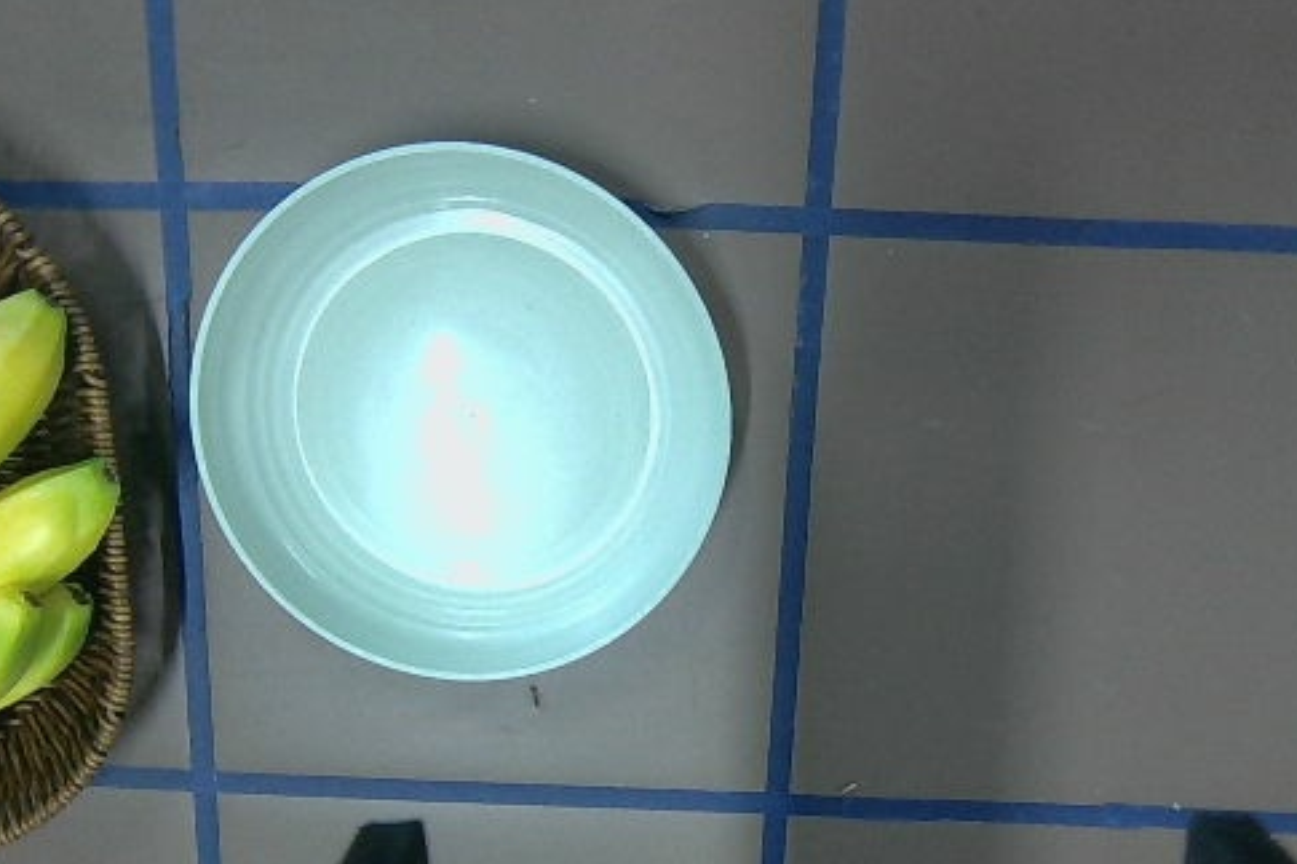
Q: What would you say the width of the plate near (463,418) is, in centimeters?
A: ~19.5 centimeters.
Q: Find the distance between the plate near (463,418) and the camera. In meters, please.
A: ~0.473 meters.
